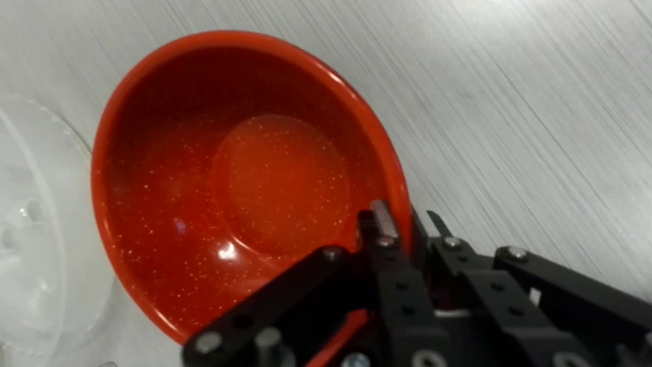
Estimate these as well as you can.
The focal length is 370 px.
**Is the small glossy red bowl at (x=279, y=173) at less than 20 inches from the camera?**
yes

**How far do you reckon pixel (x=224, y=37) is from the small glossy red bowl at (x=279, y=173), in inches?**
3.3 inches

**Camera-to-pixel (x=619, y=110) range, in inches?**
6.8 inches

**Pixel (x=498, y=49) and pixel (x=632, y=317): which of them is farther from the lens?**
pixel (x=498, y=49)

